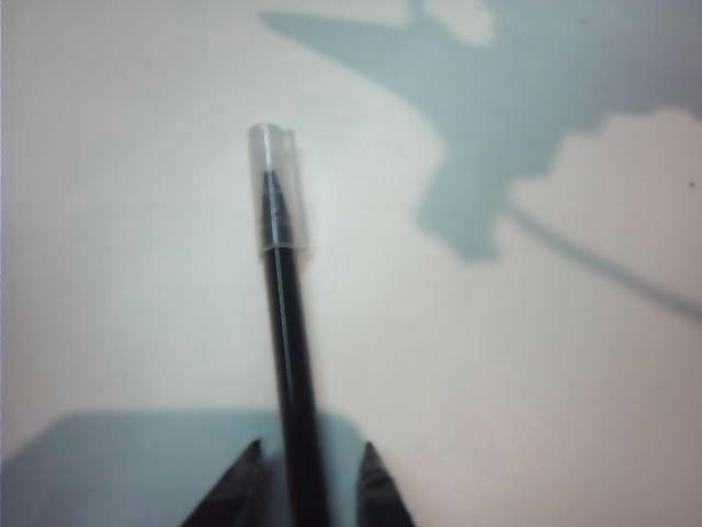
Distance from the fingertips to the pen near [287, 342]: 2.7 cm.
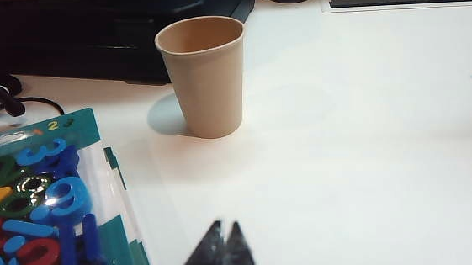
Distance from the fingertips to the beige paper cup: 21.9 cm.
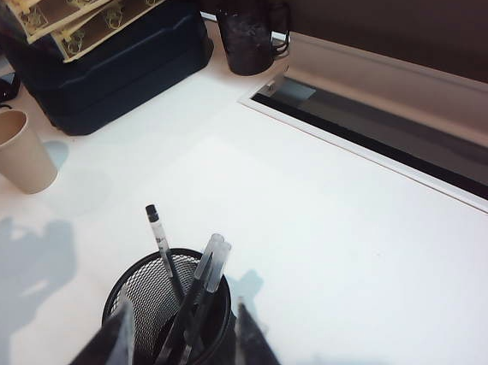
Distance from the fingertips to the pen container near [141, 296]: 22.4 cm.
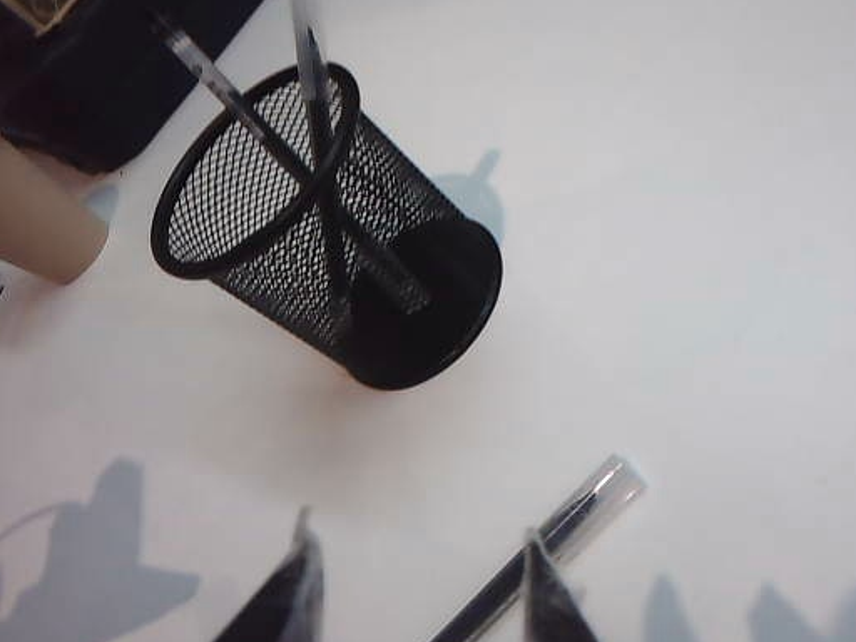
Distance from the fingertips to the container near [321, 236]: 15.9 cm.
